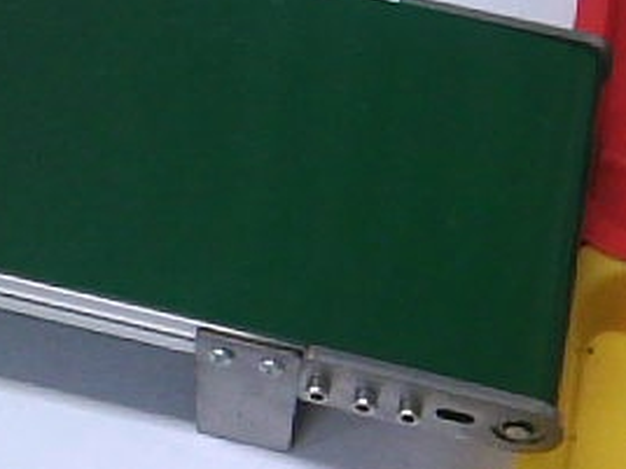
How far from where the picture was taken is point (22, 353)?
1.344ft

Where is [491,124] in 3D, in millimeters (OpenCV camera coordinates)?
(61, -37, 396)

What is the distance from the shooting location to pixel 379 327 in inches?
13.61

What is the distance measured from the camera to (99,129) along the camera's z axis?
0.381 meters

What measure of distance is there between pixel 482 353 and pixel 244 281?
0.076 m

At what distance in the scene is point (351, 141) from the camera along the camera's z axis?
387mm

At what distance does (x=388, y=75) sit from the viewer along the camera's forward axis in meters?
0.405

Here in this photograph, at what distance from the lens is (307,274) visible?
355 mm

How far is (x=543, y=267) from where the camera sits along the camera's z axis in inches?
14.29

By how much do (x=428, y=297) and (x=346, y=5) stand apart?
0.409ft

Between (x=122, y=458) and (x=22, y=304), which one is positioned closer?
(x=22, y=304)

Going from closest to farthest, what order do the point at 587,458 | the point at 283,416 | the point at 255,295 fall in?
1. the point at 255,295
2. the point at 283,416
3. the point at 587,458

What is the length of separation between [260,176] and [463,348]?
0.288 feet

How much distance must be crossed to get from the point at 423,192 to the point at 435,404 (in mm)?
74

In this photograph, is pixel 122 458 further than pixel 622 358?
No

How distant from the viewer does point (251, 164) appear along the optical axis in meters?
0.378

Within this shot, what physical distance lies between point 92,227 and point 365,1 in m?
0.137

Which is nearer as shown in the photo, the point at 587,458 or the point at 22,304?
the point at 22,304

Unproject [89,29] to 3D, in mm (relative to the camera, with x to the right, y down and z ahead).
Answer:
(-77, -70, 406)

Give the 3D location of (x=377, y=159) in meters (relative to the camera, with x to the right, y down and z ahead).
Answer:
(0.021, -0.025, 0.384)

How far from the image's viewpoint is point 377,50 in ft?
1.351

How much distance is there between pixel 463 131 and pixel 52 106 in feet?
0.449

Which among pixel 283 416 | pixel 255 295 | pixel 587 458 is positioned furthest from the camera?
pixel 587 458
